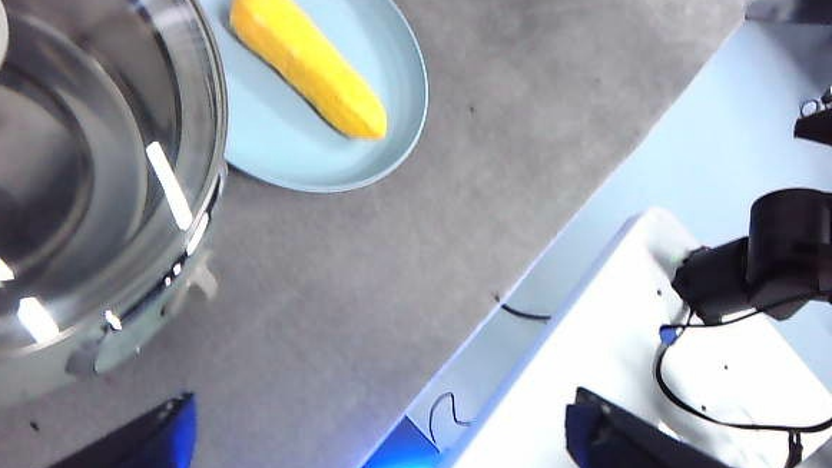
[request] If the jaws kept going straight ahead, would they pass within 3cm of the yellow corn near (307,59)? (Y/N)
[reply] N
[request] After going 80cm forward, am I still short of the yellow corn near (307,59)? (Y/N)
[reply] N
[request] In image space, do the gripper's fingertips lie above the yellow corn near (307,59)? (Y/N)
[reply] N
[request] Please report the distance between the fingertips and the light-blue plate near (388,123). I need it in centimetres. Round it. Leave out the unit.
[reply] 38
